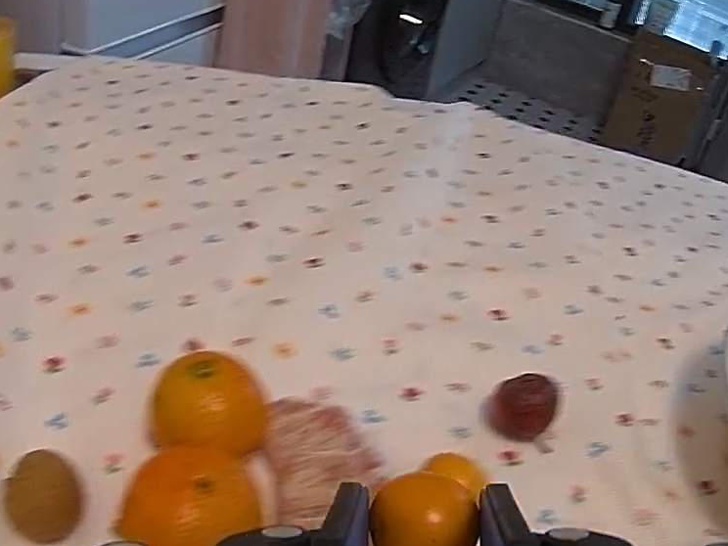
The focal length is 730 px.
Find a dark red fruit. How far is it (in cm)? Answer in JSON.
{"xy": [523, 404], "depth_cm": 27.1}
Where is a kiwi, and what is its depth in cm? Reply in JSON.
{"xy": [41, 494], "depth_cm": 18.7}
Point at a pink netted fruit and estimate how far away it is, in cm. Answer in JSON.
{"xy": [317, 454], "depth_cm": 23.1}
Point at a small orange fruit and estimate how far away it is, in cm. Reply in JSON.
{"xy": [425, 535], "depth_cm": 13.7}
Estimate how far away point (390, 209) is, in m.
0.373
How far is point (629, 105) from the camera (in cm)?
240.9
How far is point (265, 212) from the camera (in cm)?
35.7
